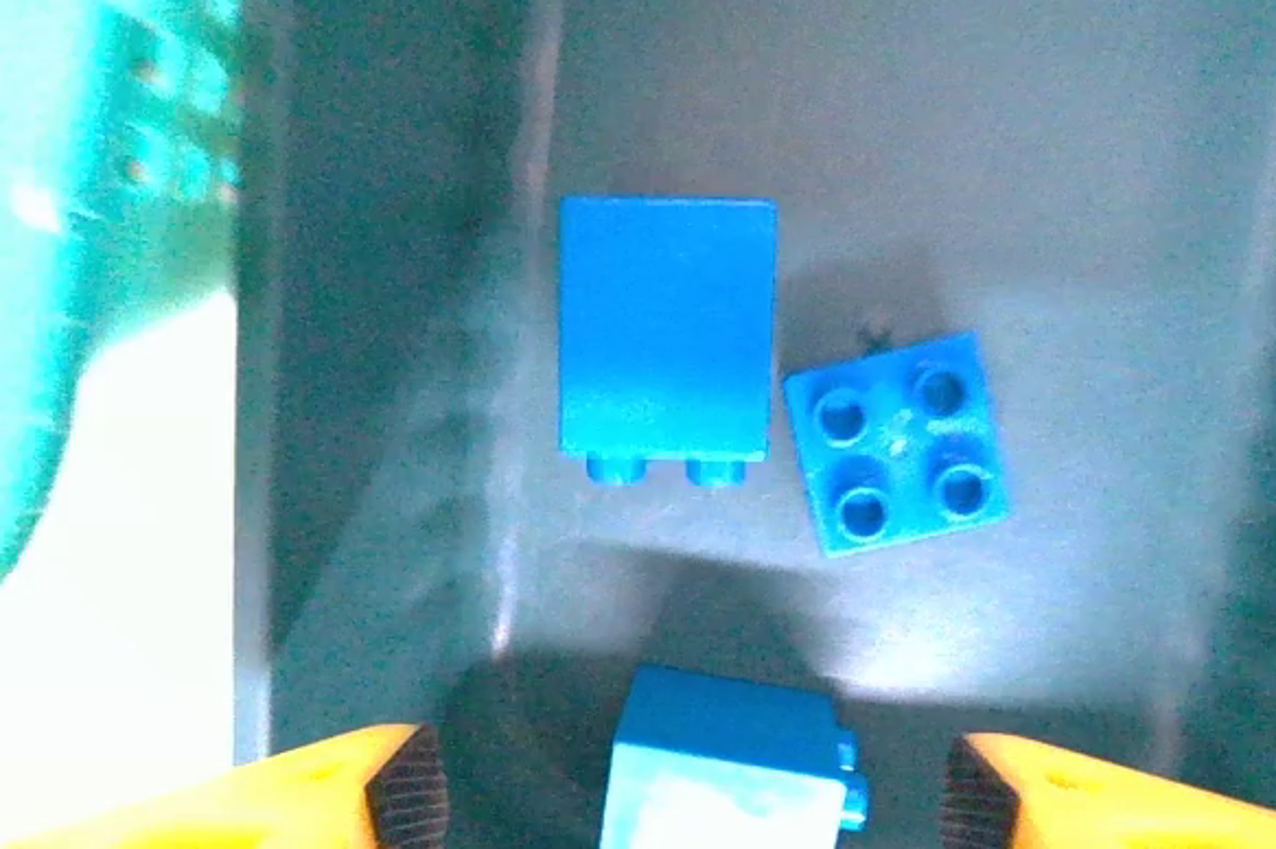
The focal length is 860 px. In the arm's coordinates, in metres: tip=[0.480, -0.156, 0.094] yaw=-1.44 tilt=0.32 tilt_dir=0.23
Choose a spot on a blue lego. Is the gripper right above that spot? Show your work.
Blue lego: at (736, 784)
Spot straight below the gripper: (704, 584)
Offset right in the image ≈ 0.006 m
Offset up in the image ≈ -0.025 m
Image right, in the arm's axes = (cos(yaw), sin(yaw)) = (cos(-1.44), sin(-1.44)) = (0.130, -0.991)
Image up, in the arm's axes = (-sin(yaw), cos(yaw)) = (0.991, 0.130)
Move = offset right × image right + offset up × image up = 0.006 × (0.130, -0.991) + (-0.025) × (0.991, 0.130) = (-0.024, -0.009) m
New position = tip + move = (0.480, -0.156) + (-0.024, -0.009) = (0.456, -0.165) m
Length of the move = √((-0.024)² + (-0.009)²) = 0.026 m
Lined up (within 0.02 m)? 0.026 ≥ 0.02, so no
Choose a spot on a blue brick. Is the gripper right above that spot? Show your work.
Blue brick: at (891, 427)
Spot straight below the gripper: (704, 584)
Offset right in the image ≈ 0.030 m
Offset up in the image ≈ 0.032 m
Image right, in the arm's axes = (cos(yaw), sin(yaw)) = (cos(-1.44), sin(-1.44)) = (0.130, -0.991)
Image up, in the arm's axes = (-sin(yaw), cos(yaw)) = (0.991, 0.130)
Move = offset right × image right + offset up × image up = 0.030 × (0.130, -0.991) + 0.032 × (0.991, 0.130) = (0.036, -0.026) m
New position = tip + move = (0.480, -0.156) + (0.036, -0.026) = (0.516, -0.182) m
Length of the move = √(0.036² + (-0.026)²) = 0.044 m
Lined up (within 0.02 m)? 0.044 ≥ 0.02, so no
